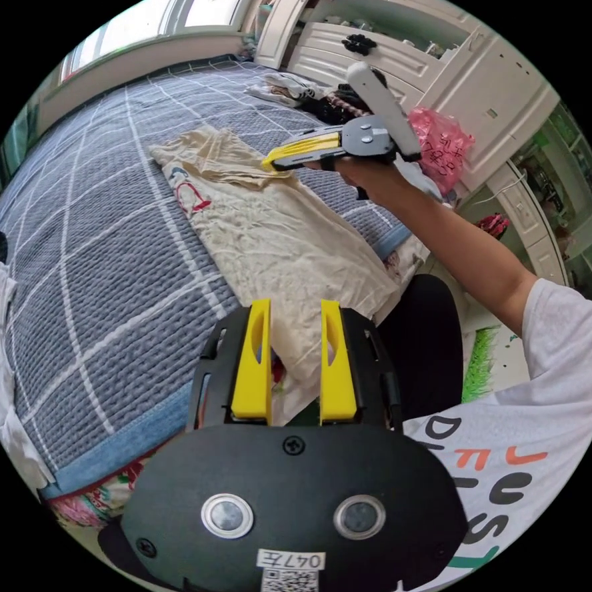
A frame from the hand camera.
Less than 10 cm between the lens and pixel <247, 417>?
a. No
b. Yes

b

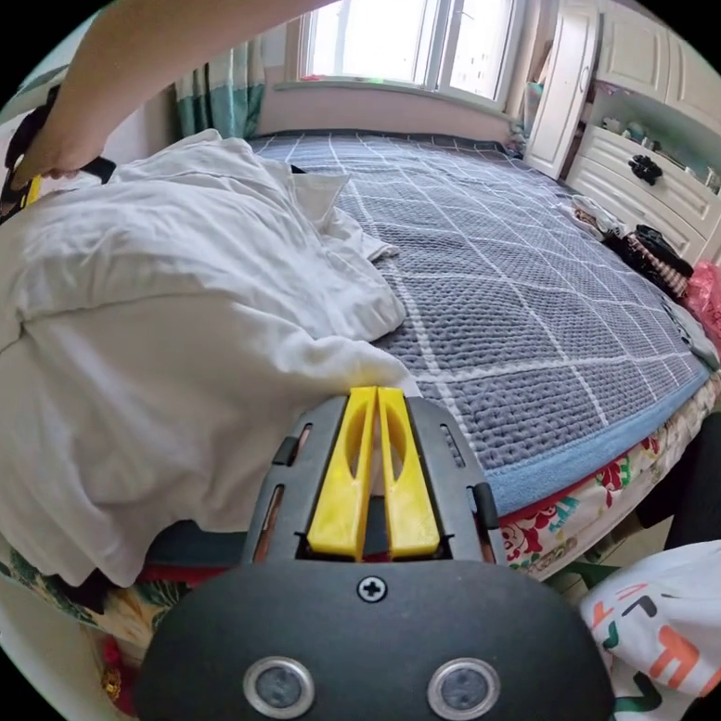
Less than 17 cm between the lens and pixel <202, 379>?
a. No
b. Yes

b

